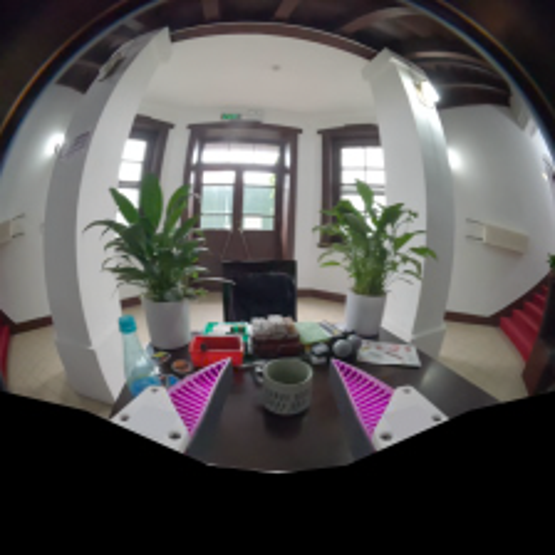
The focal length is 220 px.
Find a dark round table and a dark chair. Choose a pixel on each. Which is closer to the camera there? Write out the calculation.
Dark round table: at (273, 437), depth ≈ 30.8 cm
Dark chair: at (261, 291), depth ≈ 110.3 cm
Comparison: 30.8 < 110.3
Closer: dark round table
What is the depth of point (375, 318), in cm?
69.4
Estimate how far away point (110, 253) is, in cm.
101.4
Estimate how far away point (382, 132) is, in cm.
120.0
